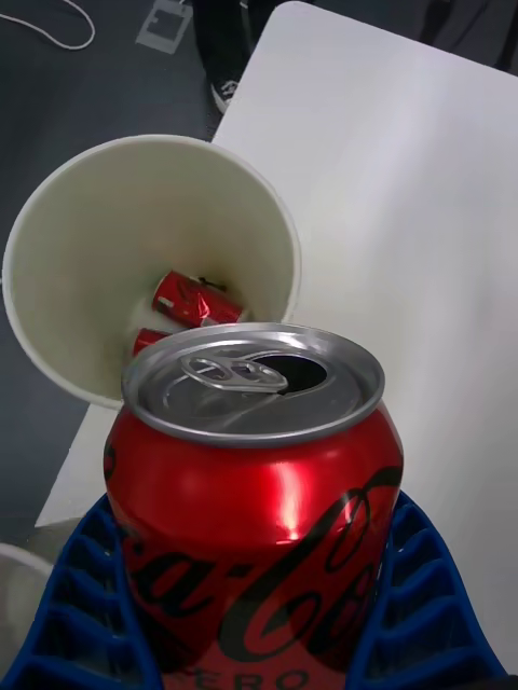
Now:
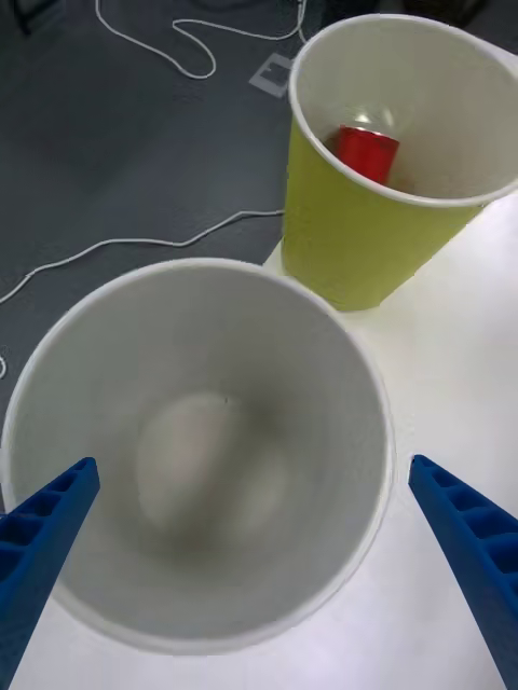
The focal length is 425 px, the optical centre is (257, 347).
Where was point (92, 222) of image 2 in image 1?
out of view
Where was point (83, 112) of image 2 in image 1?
out of view
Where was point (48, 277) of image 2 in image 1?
out of view
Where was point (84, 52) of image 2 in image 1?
out of view
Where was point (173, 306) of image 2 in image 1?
out of view
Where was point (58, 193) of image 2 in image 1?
out of view
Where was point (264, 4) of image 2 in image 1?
out of view
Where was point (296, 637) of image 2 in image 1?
out of view
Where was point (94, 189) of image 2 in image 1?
out of view
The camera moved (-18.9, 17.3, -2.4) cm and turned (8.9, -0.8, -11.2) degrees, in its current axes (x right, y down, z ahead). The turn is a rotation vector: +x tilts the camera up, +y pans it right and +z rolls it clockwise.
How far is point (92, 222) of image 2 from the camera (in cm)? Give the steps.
Same point in image 1: out of view, so can't triangulate
Depth ≈ 135.2 cm
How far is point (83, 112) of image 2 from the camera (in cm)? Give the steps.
Same point in image 1: out of view, so can't triangulate
Depth ≈ 151.9 cm
